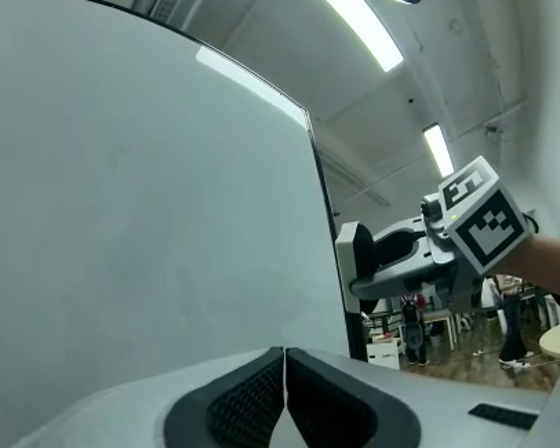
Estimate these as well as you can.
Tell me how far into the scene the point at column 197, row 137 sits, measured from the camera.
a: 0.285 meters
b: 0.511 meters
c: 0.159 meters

a

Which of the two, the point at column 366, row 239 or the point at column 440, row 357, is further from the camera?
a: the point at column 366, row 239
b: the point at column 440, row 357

b

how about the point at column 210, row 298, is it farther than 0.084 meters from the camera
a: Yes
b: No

a

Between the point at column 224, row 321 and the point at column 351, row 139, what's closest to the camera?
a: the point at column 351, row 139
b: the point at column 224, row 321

b

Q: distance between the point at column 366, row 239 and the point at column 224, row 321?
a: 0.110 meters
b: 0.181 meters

b

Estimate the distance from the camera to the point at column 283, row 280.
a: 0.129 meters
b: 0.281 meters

b

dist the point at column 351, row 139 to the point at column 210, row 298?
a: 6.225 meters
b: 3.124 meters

b

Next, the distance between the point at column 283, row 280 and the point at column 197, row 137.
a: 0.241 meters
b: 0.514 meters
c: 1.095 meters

a

